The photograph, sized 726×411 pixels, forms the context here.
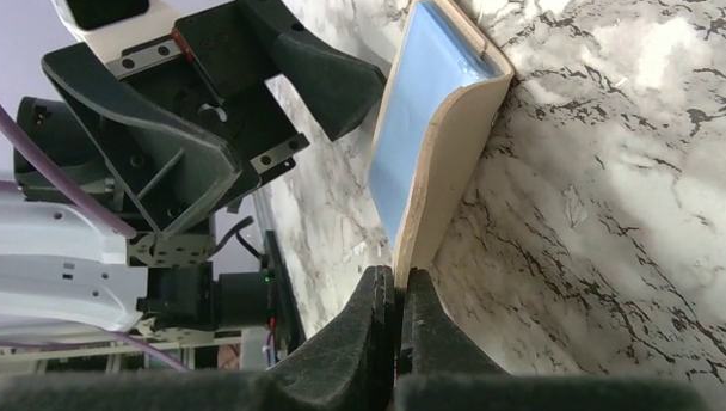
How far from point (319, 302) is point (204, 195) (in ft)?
0.687

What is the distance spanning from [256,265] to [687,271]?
59.2 cm

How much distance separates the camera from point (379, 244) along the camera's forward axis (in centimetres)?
29.1

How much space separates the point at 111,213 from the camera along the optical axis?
1.145ft

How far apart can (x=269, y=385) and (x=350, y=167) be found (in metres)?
0.306

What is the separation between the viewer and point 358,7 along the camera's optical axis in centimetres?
32.7

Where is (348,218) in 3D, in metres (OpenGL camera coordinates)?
(-0.009, -0.008, -0.349)

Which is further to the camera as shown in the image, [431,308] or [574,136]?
[574,136]

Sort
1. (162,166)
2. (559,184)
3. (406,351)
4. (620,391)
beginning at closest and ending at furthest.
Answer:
(620,391) < (406,351) < (559,184) < (162,166)

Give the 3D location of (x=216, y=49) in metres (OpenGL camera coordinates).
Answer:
(-0.081, 0.087, -0.301)

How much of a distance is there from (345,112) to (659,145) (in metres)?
0.190

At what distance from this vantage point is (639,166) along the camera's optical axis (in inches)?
4.56

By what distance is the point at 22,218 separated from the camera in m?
0.366

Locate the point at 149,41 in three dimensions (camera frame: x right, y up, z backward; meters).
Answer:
(-0.115, 0.090, -0.298)

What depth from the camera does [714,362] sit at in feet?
0.317

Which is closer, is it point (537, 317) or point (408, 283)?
point (408, 283)

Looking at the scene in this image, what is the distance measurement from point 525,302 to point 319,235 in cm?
27.8

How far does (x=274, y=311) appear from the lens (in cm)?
57.3

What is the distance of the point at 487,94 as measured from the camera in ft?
0.521

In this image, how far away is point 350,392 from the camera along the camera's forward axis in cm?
6.5

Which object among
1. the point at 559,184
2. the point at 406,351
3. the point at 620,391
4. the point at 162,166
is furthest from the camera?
the point at 162,166
